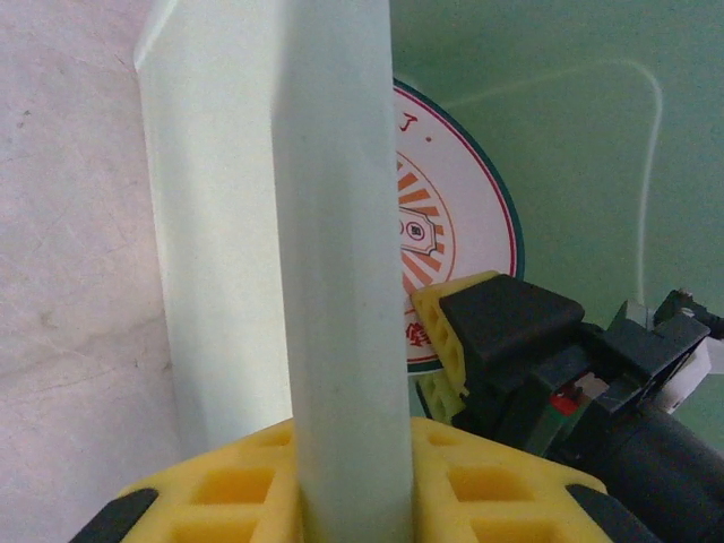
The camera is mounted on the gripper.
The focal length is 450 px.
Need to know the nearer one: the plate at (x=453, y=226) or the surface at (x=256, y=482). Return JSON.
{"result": "surface at (x=256, y=482)"}
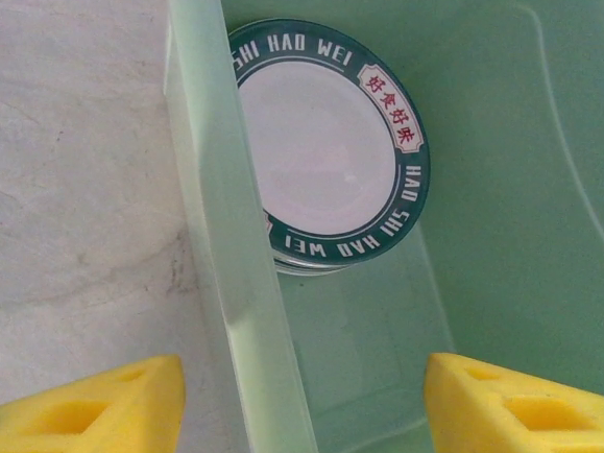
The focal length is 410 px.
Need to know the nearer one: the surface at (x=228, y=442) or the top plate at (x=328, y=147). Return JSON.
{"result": "surface at (x=228, y=442)"}
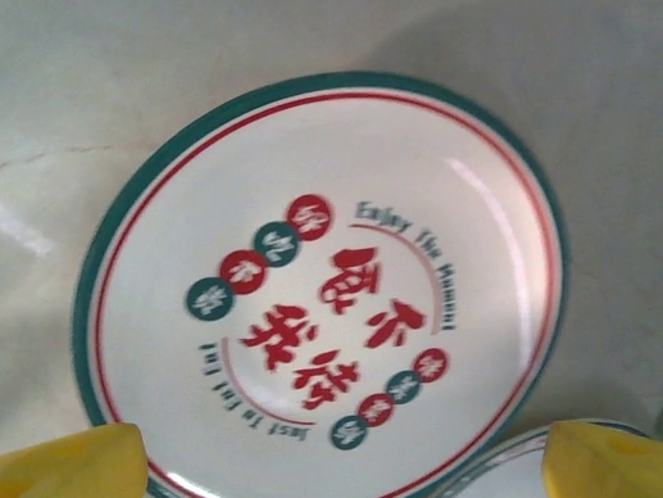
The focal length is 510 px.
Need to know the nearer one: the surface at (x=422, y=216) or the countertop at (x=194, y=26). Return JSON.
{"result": "countertop at (x=194, y=26)"}
